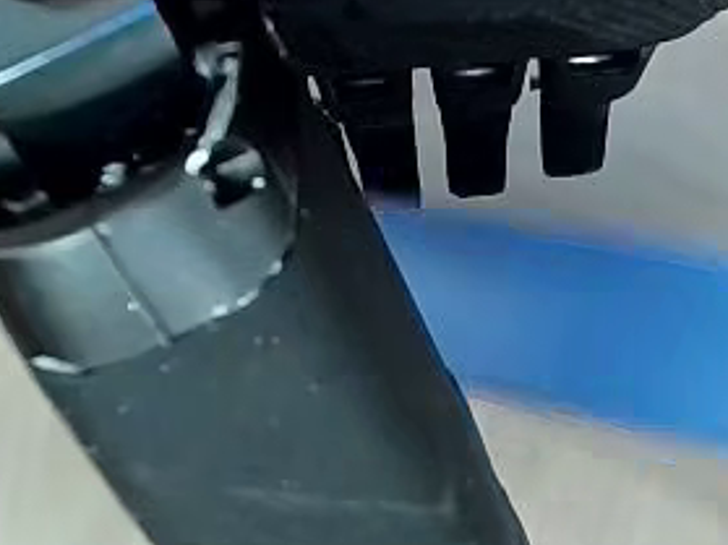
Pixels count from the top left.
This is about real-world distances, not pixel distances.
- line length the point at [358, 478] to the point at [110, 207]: 3.2 cm
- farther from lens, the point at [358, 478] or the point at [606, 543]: the point at [606, 543]
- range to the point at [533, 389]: 12.2 cm
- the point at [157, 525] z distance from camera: 6.9 cm
